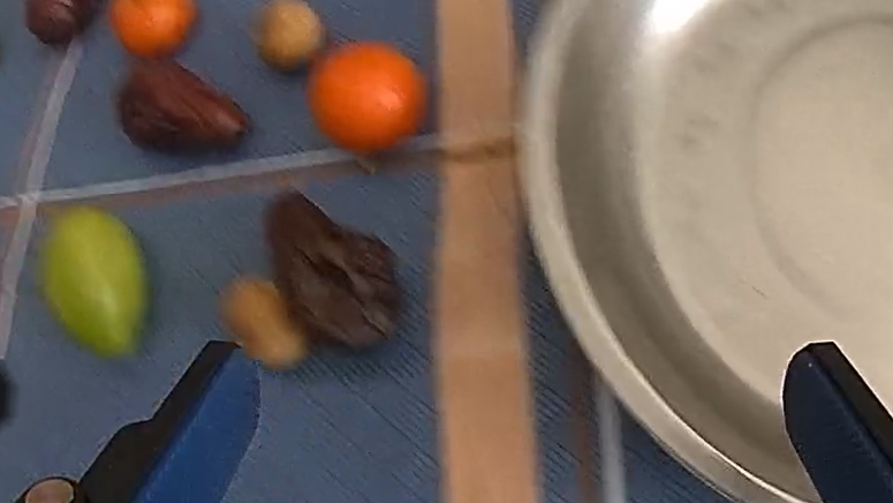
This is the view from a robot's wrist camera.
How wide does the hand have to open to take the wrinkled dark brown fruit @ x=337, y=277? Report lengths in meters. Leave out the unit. 0.03
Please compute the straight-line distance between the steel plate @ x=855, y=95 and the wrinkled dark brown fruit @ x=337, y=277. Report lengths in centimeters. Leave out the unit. 17
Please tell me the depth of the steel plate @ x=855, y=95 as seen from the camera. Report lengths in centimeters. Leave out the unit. 21
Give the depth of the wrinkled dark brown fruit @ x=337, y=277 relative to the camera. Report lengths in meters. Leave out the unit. 0.18
